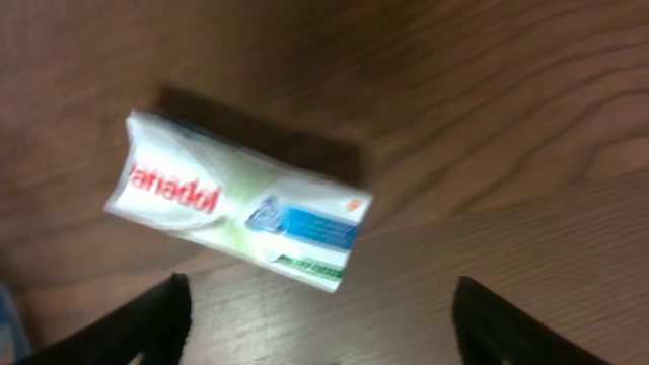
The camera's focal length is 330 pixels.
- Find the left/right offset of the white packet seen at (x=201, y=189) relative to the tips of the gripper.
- About 5.4 cm to the left, I think.
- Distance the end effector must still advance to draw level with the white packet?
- Around 6.1 cm to go.
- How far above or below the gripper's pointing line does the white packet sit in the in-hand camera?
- That's 0.6 cm up, gripper frame.
